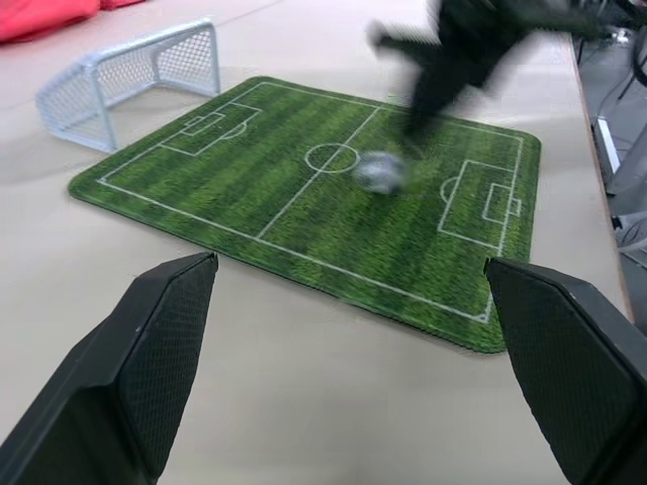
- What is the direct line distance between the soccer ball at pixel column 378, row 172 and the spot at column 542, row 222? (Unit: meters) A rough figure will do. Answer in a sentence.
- The distance of the soccer ball at pixel column 378, row 172 from the spot at column 542, row 222 is about 0.09 meters.
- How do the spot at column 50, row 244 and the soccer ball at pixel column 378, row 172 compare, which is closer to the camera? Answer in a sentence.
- Of the spot at column 50, row 244 and the soccer ball at pixel column 378, row 172, the lower depth value goes to the spot at column 50, row 244.
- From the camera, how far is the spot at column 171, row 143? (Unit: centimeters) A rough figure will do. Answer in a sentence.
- In this image, the depth of the spot at column 171, row 143 is roughly 25 centimeters.
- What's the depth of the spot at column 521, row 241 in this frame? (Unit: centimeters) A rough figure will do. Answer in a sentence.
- The distance between the lens and the spot at column 521, row 241 is 19 centimeters.
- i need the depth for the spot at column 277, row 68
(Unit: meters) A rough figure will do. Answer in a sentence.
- The estimated depth of the spot at column 277, row 68 from the camera is 0.37 meters.
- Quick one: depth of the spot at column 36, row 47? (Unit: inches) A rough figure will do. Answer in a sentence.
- Seen from the camera, the spot at column 36, row 47 lies at a depth of 16 inches.
